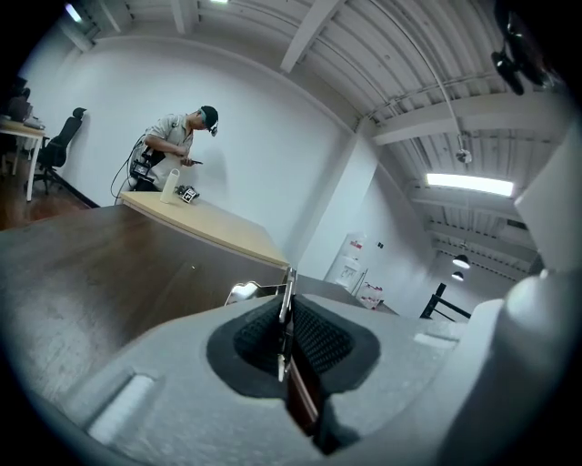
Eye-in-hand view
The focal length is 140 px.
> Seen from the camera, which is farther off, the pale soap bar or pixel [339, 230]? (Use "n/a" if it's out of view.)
n/a
> What depth would a depth sensor at the camera report for pixel [393, 195] in metres?
~2.33 meters
> Check whether the camera can see a person. (Y/N)
Y
